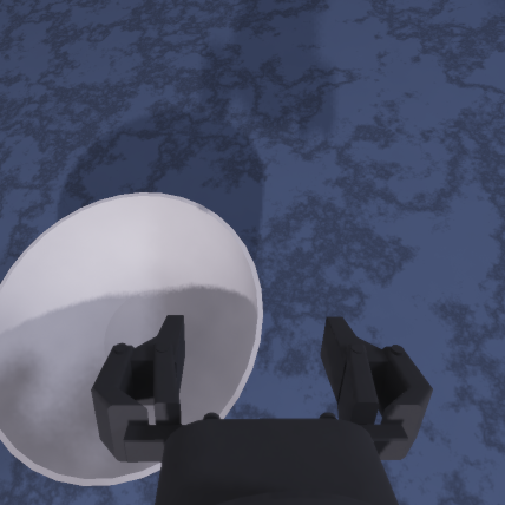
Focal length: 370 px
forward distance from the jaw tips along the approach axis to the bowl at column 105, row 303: 4.6 inches.
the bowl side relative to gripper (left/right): Left.
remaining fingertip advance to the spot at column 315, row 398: 1.9 inches.
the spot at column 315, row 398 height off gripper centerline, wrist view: Down 3.6 inches.
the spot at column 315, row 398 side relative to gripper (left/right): Right.
